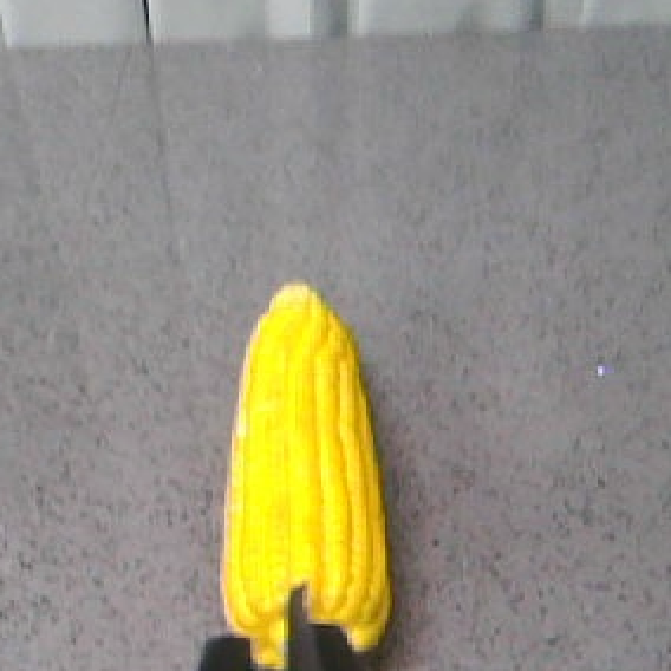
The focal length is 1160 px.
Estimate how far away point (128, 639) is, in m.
0.378
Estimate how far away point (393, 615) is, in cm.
38.1
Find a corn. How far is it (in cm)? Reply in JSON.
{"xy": [303, 523], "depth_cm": 35.1}
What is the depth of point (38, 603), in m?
0.390
